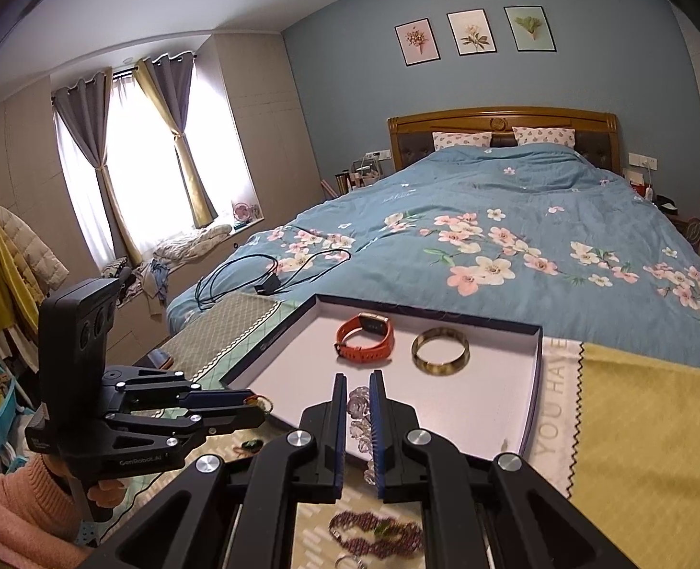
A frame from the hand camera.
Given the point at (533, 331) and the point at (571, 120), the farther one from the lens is the point at (571, 120).
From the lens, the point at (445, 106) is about 1.896 m away.
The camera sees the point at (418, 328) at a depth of 0.332 m.
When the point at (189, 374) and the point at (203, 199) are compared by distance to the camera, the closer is the point at (189, 374).
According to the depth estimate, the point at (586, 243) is 0.622 m from the camera.
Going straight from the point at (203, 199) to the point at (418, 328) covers 2.522 m.
